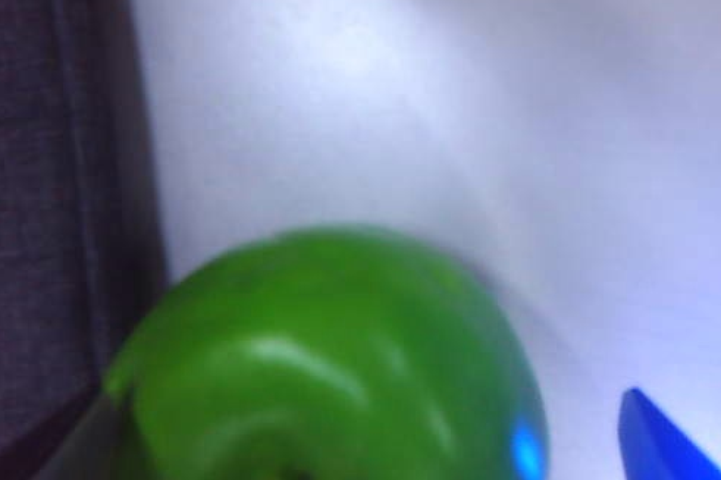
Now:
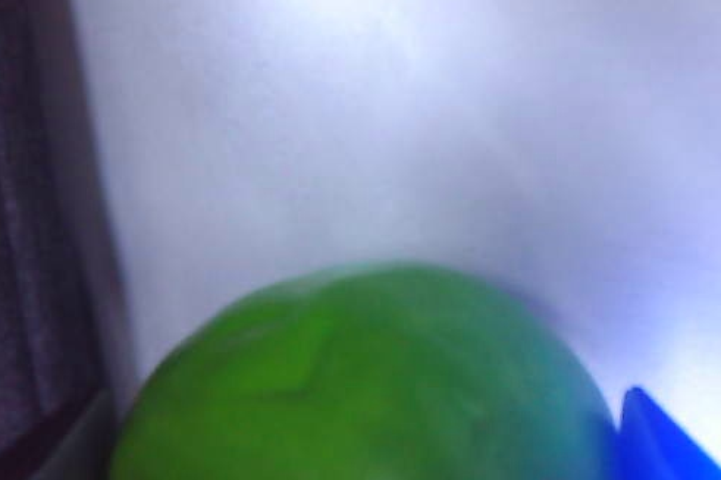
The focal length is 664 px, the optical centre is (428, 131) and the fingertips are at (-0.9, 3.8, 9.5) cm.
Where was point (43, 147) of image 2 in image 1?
[114, 184]
